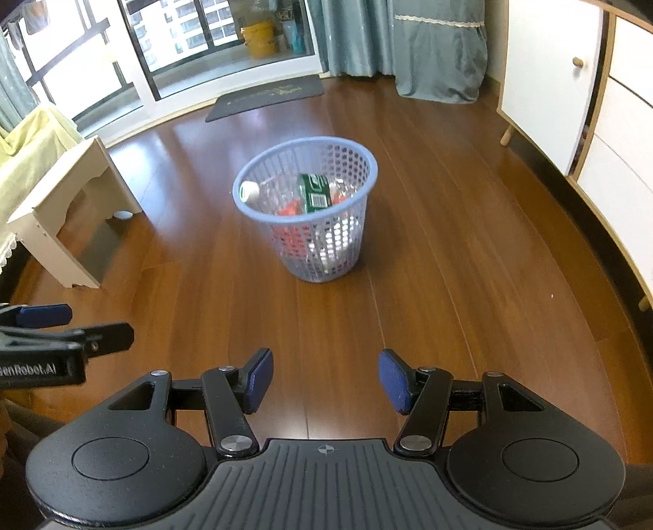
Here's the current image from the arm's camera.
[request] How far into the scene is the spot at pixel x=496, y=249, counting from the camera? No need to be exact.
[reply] approximately 50 centimeters
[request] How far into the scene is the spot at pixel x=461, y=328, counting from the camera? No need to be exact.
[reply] approximately 42 centimeters
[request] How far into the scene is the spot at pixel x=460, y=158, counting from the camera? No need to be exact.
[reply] approximately 66 centimeters
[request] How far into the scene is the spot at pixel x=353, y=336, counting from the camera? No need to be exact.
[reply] approximately 45 centimeters
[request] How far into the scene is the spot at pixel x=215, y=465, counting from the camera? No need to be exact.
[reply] approximately 5 centimeters
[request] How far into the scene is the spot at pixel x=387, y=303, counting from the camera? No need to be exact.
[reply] approximately 47 centimeters
